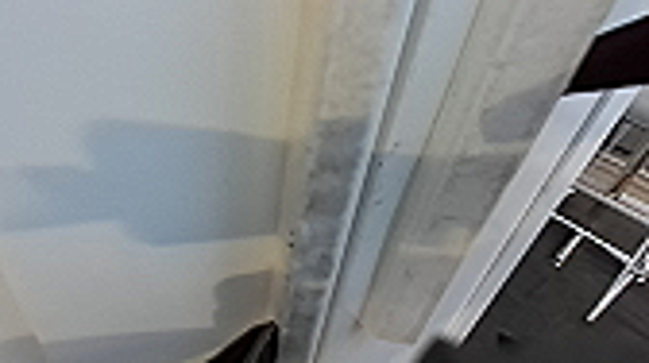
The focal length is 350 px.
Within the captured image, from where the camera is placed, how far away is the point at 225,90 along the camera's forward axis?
75 mm

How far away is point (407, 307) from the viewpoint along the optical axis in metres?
0.174

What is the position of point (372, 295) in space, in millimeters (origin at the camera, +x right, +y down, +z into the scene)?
(28, 55, 181)

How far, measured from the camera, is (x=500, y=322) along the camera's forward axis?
132.8 cm

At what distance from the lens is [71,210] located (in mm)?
69

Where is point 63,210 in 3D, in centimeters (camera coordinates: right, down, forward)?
(-5.1, 0.4, 6.8)

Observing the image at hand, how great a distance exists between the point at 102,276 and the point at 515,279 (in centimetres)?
176.0

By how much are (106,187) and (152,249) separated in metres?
0.022

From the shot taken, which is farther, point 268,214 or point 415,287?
point 415,287

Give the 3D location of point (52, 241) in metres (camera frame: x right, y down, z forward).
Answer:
(-0.055, 0.010, 0.071)

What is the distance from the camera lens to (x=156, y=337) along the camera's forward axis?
105 mm

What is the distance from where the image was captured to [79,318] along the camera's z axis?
0.085m

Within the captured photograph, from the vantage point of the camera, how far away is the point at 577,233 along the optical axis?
1.807m

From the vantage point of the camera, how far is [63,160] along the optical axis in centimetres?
6.3

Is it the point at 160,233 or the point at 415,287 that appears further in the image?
the point at 415,287

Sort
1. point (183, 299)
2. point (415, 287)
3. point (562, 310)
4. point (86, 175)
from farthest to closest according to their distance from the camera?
1. point (562, 310)
2. point (415, 287)
3. point (183, 299)
4. point (86, 175)

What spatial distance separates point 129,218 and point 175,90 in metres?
0.031

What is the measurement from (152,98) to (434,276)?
0.139 metres

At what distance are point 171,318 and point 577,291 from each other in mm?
1883

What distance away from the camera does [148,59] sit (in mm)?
62

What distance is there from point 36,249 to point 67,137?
0.026 metres

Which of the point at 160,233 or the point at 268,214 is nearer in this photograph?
the point at 160,233

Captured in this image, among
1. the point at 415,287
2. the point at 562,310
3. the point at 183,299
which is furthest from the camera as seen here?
the point at 562,310
